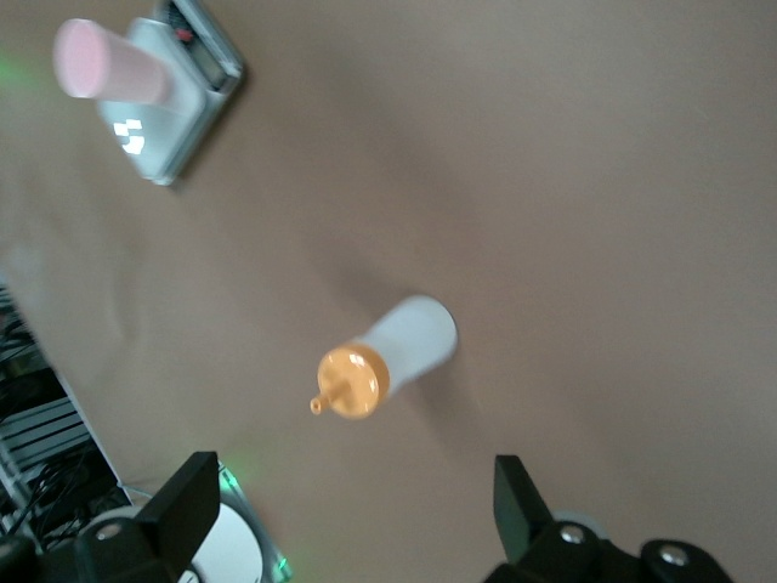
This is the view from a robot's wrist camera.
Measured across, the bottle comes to 5.3 centimetres.
